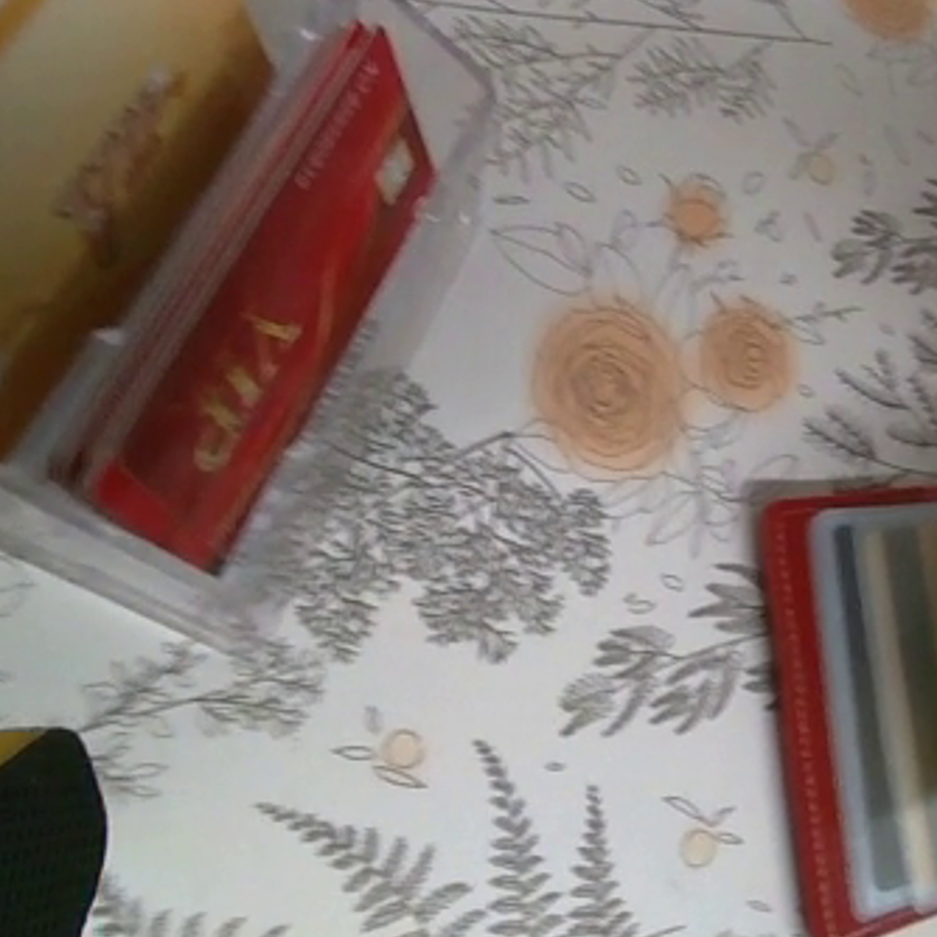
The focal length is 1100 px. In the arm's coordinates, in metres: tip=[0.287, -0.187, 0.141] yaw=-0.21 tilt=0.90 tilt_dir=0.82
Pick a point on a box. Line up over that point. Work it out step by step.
Box: pixel (416, 124)
Spot straight below the gripper: (247, 735)
Gap right in the picture ≈ 0.010 m
Gap up in the picture ≈ 0.104 m
Picture right, in the arm's axes = (cos(yaw), sin(yaw)) = (cos(-0.21), sin(-0.21)) = (0.978, -0.208)
Picture up, in the arm's axes = (-sin(yaw), cos(yaw)) = (0.208, 0.978)
Move = gap right · picture right + gap up · picture up = 0.010 · (0.978, -0.208) + 0.104 · (0.208, 0.978) = (0.031, 0.100) m
Goal = tip + move = (0.287, -0.187) + (0.031, 0.100) = (0.318, -0.087) m
Length of the move = √(0.031² + 0.100²) = 0.105 m
Lined up before moving (within 0.02 m)? 0.105 ≥ 0.02, so no
